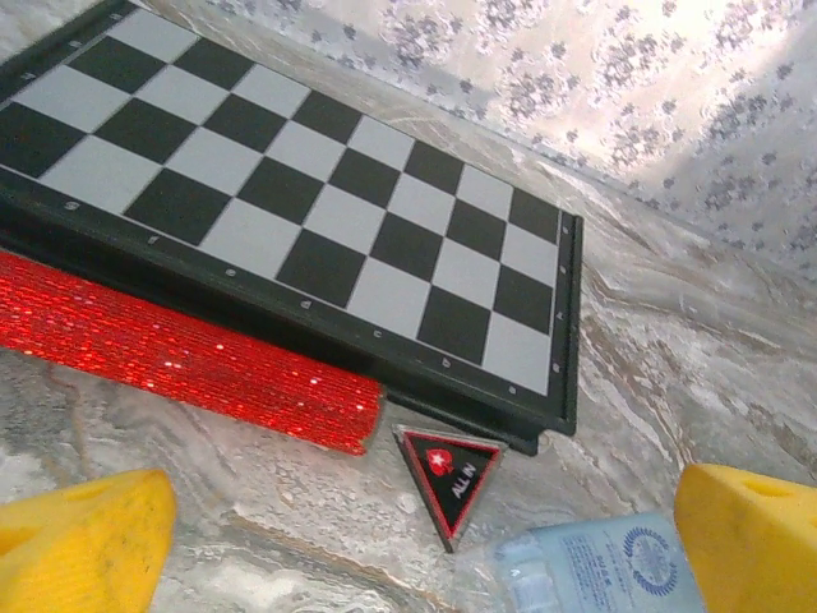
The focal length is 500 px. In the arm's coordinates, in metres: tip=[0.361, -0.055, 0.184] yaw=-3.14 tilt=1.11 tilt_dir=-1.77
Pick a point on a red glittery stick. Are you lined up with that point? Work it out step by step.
Red glittery stick: at (60, 318)
Going straight down, the gripper lands at: (279, 593)
Gap right in the image: about -0.114 m
Gap up in the image: about 0.092 m
Image right, in the arm's axes = (cos(yaw), sin(yaw)) = (cos(-3.14), sin(-3.14)) = (-1.000, -0.002)
Image up, in the arm's axes = (-sin(yaw), cos(yaw)) = (0.002, -1.000)
Move = gap right * image right + gap up * image up = -0.114 * (-1.000, -0.002) + 0.092 * (0.002, -1.000) = (0.114, -0.092) m
New position = tip + move = (0.361, -0.055) + (0.114, -0.092) = (0.475, -0.147) m
Distance to move = sqrt(0.114^2 + (-0.092)^2) = 0.146 m
Lined up (within 0.02 m)? 0.146 >= 0.02, so no
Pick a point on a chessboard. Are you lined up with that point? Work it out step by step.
Chessboard: at (174, 171)
Going straight down, the gripper lands at: (279, 593)
Gap right in the image: about -0.095 m
Gap up in the image: about 0.188 m
Image right, in the arm's axes = (cos(yaw), sin(yaw)) = (cos(-3.14), sin(-3.14)) = (-1.000, -0.002)
Image up, in the arm's axes = (-sin(yaw), cos(yaw)) = (0.002, -1.000)
Move = gap right * image right + gap up * image up = -0.095 * (-1.000, -0.002) + 0.188 * (0.002, -1.000) = (0.095, -0.188) m
New position = tip + move = (0.361, -0.055) + (0.095, -0.188) = (0.456, -0.243) m
Distance to move = sqrt(0.095^2 + (-0.188)^2) = 0.211 m
Lined up (within 0.02 m)? 0.211 >= 0.02, so no
